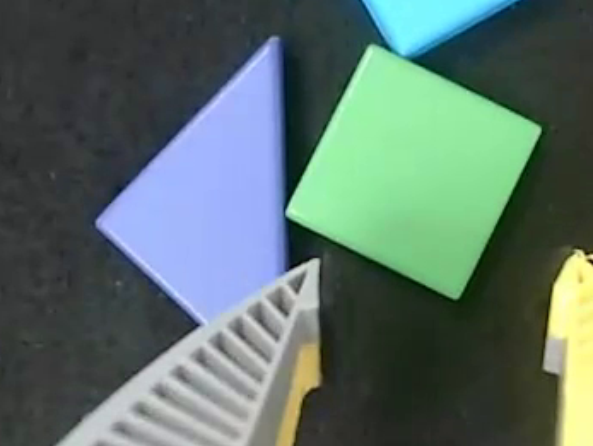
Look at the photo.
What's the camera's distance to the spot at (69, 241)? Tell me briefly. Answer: Around 0.152 m.
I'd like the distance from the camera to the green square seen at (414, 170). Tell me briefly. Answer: About 0.135 m.
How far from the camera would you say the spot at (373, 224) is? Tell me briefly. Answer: About 0.136 m from the camera.
